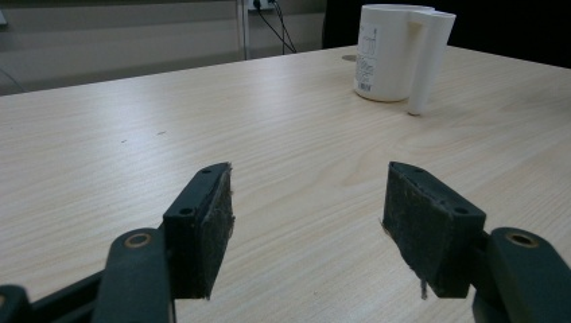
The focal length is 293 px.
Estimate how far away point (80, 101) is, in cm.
33.6
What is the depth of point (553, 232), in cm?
17.5
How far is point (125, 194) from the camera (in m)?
0.197
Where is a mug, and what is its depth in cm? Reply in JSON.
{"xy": [391, 54], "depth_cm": 31.1}
